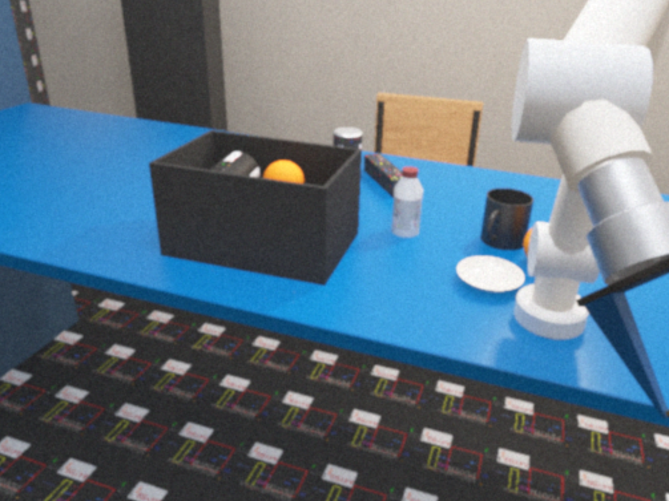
[request] Is the spot at pixel (x=511, y=242) less than 20 inches out from the lens? Reply YES or NO.
[reply] NO
[request] I need the actual distance from the spot at pixel (x=511, y=242) to the box located at (x=382, y=172), not the on-screen one. (in inches)
[reply] Best guess: 14.6 inches.
[request] What depth would a depth sensor at the camera report for the box located at (x=382, y=172) (inches)?
[reply] Maybe 50.3 inches.
[request] Camera distance of the bottle located at (x=407, y=203) (inches)?
[reply] Estimated at 41.1 inches.
[request] Is the mug located at (x=506, y=218) further away from the camera than the spot at pixel (x=72, y=332)? Reply YES or NO.
[reply] NO
